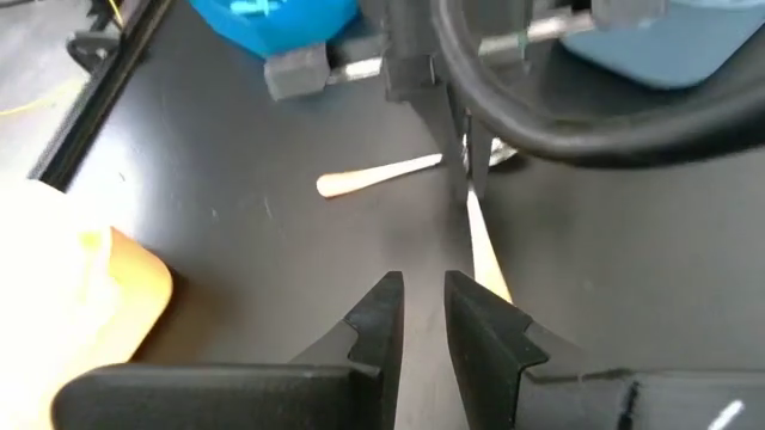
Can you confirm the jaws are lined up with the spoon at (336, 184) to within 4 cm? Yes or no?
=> no
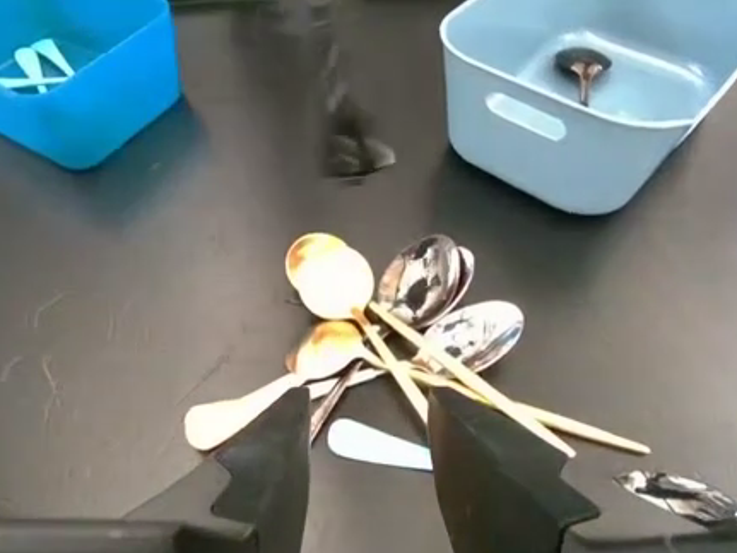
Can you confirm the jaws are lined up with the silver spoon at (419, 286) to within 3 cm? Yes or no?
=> no
